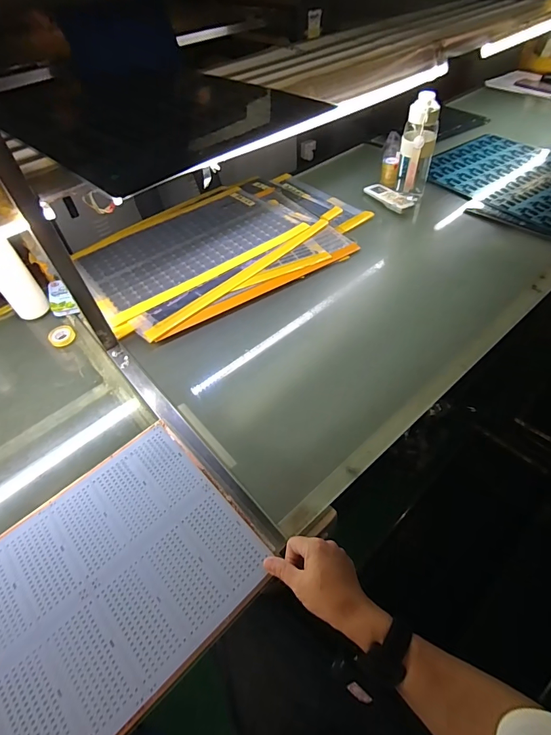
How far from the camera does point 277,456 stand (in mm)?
579

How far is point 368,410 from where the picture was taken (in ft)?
2.032

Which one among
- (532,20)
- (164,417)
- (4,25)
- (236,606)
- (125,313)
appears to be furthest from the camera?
(4,25)

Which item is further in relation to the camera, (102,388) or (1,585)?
(102,388)

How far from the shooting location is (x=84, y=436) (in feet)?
2.969

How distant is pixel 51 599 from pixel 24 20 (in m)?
1.638

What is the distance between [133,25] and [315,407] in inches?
56.49

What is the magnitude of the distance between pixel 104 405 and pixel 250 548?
343 millimetres

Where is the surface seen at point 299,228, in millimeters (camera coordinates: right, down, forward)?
(60, -349, 945)

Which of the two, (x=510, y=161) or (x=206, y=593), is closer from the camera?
(x=206, y=593)

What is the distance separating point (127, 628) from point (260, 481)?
0.762 ft

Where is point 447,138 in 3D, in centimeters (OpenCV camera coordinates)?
(57.3, -76.1, 125.5)

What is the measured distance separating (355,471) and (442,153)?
3.585 feet

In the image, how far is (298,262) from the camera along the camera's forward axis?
2.850ft

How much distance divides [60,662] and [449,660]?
0.412 m

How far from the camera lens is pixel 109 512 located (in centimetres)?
52.4

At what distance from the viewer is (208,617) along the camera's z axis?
1.452ft

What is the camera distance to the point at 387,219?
1040mm

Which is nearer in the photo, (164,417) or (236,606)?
(236,606)

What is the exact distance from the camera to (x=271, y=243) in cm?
91.3

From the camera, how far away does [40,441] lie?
1.990 ft

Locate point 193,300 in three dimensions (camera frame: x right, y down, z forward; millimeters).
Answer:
(-173, -140, 791)

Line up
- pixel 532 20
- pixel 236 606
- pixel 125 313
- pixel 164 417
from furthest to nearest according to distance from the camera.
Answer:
pixel 532 20 > pixel 125 313 > pixel 164 417 > pixel 236 606
